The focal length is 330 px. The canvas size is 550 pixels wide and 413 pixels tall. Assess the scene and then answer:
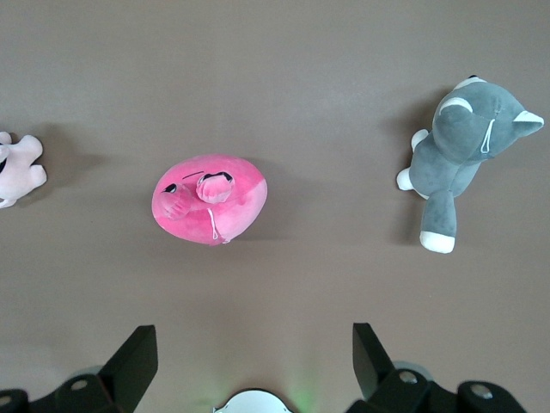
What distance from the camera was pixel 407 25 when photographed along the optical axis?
0.561 m

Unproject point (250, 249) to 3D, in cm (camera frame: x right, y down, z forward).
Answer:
(-5.2, 8.2, 65.2)

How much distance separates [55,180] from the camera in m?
0.637

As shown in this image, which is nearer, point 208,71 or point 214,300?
point 208,71

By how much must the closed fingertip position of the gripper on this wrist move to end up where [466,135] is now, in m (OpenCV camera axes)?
(0.275, -0.161, 0.297)

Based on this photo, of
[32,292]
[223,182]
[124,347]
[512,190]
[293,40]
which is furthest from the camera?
[32,292]

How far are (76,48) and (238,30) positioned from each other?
0.293 meters

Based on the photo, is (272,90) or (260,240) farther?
(260,240)

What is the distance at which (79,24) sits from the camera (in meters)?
0.579

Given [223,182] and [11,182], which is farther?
[11,182]

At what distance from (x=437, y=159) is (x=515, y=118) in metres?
0.111

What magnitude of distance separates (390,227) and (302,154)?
0.219 meters

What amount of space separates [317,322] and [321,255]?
14.3cm

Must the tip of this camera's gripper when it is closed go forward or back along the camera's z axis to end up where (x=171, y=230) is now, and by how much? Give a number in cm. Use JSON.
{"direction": "forward", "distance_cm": 36.0}

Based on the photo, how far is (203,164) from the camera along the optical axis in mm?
508

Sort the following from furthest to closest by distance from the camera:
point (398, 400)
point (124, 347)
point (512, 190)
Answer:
1. point (512, 190)
2. point (124, 347)
3. point (398, 400)

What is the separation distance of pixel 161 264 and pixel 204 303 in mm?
117

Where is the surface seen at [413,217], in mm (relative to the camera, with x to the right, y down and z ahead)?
(258, 18, 627)

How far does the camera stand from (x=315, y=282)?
0.661 meters

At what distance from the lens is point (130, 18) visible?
575 millimetres

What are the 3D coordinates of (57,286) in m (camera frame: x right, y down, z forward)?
(-0.456, 0.162, 0.683)

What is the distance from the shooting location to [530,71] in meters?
0.568

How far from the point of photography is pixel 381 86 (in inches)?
22.93

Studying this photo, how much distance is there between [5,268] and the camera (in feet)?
2.226

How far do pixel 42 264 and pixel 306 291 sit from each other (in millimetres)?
541

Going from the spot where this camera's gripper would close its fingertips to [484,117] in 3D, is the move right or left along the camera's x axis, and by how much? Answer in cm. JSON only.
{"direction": "right", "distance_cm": 29.1}

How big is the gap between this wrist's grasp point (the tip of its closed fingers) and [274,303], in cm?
52.6
